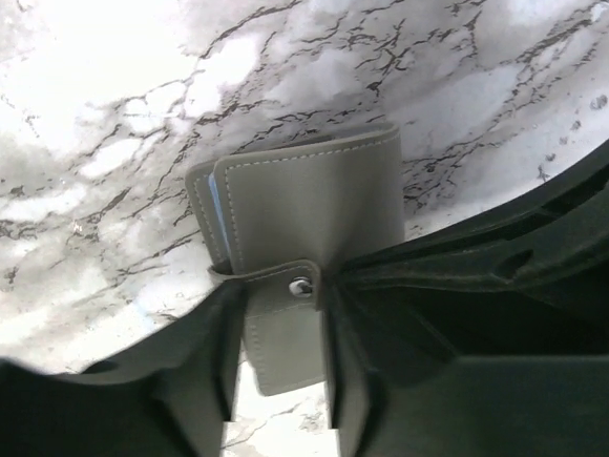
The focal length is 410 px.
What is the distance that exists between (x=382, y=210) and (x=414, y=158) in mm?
38

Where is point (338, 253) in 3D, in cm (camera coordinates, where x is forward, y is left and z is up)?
(14.9, -1.2, -0.9)

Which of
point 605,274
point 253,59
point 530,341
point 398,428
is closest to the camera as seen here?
point 398,428

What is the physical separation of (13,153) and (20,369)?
132 mm

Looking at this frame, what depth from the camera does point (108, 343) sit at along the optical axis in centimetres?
18.1

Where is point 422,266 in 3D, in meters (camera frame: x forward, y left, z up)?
(0.118, -0.034, -0.011)

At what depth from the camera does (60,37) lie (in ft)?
0.42

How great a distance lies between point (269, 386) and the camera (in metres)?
0.17

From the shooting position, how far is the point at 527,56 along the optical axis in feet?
0.53

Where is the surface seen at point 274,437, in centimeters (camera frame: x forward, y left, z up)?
(23.4, 1.7, -12.1)

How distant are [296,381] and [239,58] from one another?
5.16 inches

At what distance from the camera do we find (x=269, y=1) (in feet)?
0.44

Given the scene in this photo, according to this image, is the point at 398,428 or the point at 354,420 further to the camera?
the point at 354,420

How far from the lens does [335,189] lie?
0.14 metres

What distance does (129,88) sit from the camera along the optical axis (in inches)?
5.42

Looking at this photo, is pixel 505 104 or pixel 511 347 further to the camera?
pixel 505 104

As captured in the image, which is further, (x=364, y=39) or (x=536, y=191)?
(x=364, y=39)

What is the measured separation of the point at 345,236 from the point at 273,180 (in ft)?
0.11

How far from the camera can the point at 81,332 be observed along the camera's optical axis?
175 millimetres

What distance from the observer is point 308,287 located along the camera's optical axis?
152mm

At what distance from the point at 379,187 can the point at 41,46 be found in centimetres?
11.7

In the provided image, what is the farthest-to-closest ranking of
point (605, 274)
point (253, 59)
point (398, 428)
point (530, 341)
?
1. point (253, 59)
2. point (530, 341)
3. point (605, 274)
4. point (398, 428)

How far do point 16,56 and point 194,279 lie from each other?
0.326 feet
